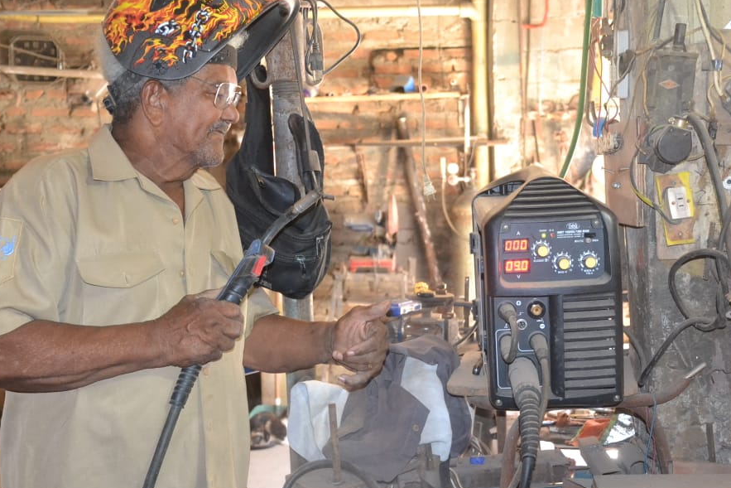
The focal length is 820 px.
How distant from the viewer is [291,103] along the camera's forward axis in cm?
242

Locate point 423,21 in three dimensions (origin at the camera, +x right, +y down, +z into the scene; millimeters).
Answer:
(423, -1618, 5996)

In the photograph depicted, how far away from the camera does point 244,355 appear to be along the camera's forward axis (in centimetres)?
190

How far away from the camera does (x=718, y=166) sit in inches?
74.5

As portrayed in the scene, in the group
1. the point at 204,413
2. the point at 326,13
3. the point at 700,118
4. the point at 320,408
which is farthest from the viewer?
the point at 326,13

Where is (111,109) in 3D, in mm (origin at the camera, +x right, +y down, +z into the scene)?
(-530, -280, 1722)

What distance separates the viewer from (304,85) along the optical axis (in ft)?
8.21

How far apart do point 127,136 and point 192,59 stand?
0.69 ft

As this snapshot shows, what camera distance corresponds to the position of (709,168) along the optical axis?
6.59 feet

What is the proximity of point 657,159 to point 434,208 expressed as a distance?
157 inches

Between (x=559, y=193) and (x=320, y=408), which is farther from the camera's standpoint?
(x=320, y=408)

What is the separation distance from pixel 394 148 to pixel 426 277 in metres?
0.98

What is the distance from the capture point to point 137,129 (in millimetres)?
1678

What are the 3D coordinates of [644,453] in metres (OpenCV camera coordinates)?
(0.72, 0.54, 2.14)

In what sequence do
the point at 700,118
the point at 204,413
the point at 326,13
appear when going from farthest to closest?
the point at 326,13 → the point at 700,118 → the point at 204,413

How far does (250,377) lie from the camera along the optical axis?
627 centimetres

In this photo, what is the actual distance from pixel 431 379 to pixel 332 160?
396cm

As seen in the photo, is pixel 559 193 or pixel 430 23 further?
pixel 430 23

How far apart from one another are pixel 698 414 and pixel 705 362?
0.14 m

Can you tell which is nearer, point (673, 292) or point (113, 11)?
point (113, 11)

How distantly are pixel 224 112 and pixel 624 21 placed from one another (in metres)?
1.22

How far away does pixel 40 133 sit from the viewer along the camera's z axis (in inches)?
242

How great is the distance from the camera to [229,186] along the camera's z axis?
2372 millimetres
